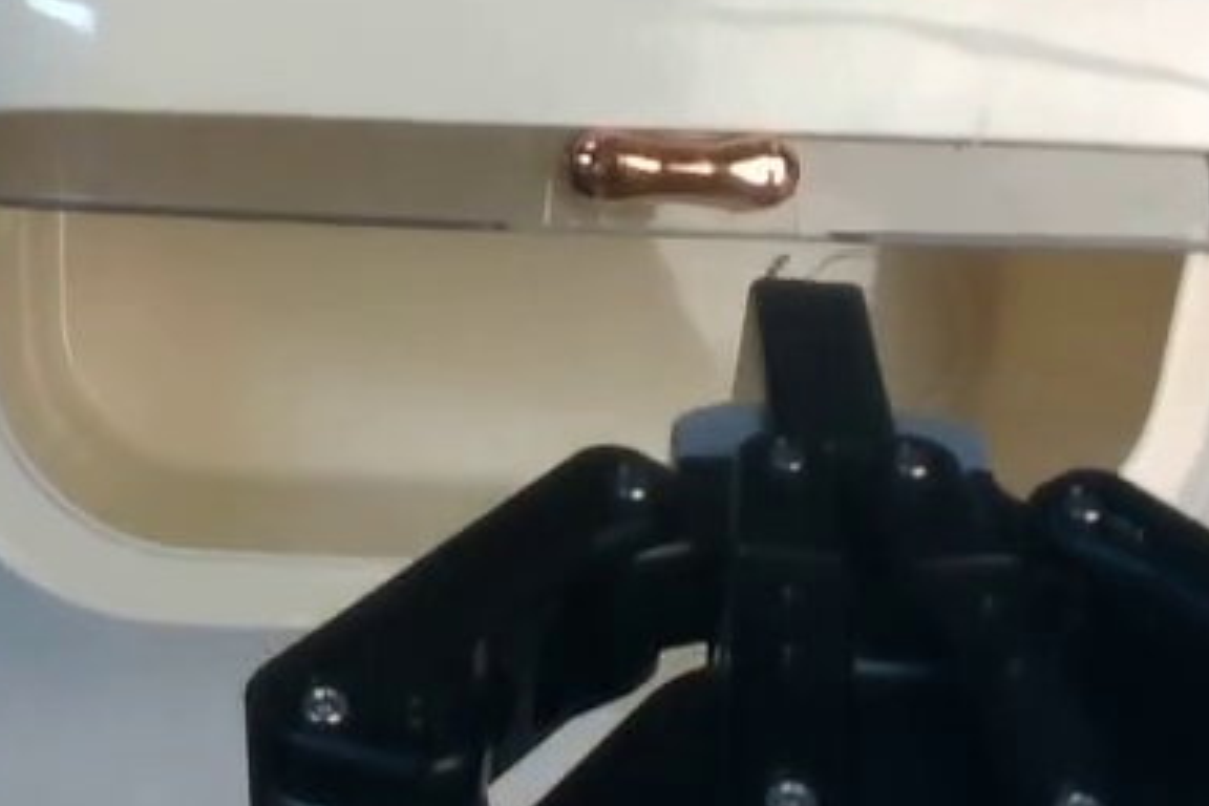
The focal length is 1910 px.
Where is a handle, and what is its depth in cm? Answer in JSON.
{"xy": [675, 174], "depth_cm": 36.2}
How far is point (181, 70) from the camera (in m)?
0.350
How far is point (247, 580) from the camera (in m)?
0.499
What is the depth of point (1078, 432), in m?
0.543
